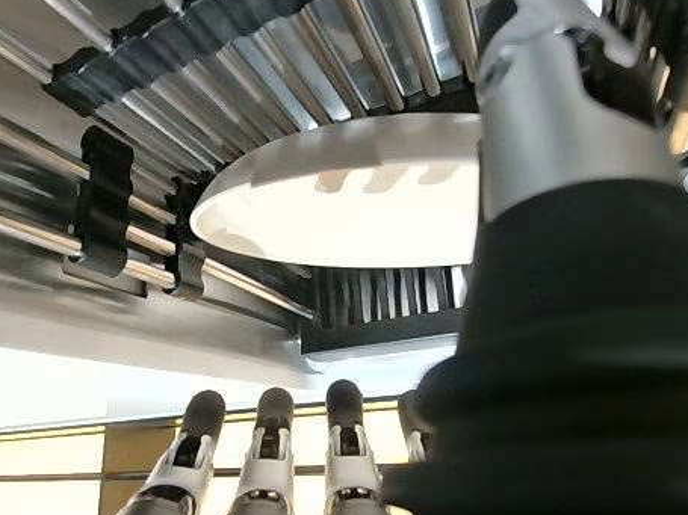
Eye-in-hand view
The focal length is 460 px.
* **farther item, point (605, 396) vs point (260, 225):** point (260, 225)
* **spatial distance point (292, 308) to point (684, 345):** 0.272 m
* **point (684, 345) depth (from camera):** 0.049 m
